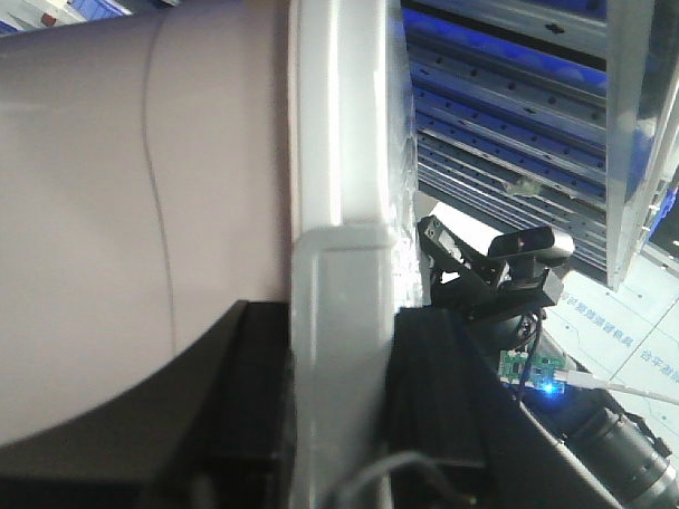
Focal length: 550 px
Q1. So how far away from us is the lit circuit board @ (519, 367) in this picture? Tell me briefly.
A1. Approximately 0.402m.

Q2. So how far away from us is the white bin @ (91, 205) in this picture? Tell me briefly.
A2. Approximately 0.142m.

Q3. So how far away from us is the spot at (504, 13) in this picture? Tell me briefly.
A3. Approximately 0.347m.

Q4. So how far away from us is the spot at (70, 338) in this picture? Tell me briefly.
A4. Approximately 0.148m.

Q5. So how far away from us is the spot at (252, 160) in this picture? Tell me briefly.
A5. Approximately 0.118m.

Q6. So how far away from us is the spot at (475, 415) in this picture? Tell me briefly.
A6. Approximately 0.081m.

